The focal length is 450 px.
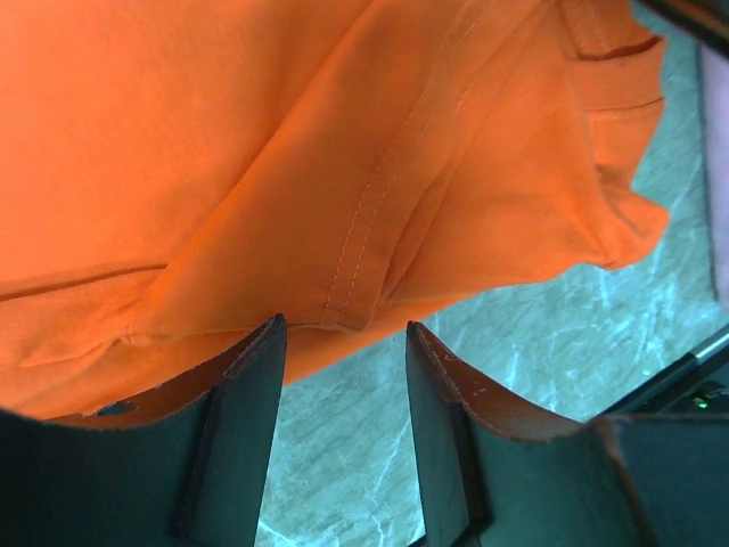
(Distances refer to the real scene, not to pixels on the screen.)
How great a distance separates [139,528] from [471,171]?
0.481 ft

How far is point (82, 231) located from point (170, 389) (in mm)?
71

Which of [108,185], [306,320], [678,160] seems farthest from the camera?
[678,160]

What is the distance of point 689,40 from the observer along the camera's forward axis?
0.645ft

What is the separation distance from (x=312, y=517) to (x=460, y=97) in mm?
195

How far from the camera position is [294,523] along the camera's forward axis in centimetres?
20.8

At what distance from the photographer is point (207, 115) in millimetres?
131

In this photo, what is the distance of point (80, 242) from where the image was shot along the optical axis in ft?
0.428

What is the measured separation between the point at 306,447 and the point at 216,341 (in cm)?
7.3

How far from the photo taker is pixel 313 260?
0.147 meters

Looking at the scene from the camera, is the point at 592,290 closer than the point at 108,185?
No

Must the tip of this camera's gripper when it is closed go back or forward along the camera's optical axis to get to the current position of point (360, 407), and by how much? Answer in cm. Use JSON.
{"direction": "forward", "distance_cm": 4.9}

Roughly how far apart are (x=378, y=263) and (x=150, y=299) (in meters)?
0.073

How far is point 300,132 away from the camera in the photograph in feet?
0.442

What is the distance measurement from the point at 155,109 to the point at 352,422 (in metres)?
0.145

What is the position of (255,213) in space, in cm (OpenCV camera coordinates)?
(-3.2, -1.9, 13.5)

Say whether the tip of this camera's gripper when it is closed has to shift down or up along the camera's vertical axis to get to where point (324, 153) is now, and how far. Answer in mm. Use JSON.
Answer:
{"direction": "up", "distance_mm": 56}

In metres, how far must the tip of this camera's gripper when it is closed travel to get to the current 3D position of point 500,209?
0.075

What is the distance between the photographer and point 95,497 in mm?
51

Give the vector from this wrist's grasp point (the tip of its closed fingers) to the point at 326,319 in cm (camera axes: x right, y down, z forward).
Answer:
(-0.7, -0.2, 0.9)

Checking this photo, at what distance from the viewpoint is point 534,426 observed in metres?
0.067

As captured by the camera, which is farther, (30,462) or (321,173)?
(321,173)

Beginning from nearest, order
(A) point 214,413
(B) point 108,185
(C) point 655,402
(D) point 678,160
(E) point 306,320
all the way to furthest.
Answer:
1. (A) point 214,413
2. (B) point 108,185
3. (E) point 306,320
4. (D) point 678,160
5. (C) point 655,402

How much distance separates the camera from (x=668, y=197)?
22.9 centimetres

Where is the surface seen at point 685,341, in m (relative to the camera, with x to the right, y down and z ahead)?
(0.210, 0.042, 0.287)

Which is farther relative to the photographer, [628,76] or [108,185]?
[628,76]

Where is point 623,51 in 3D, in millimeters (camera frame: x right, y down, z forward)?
(104, -90, 176)
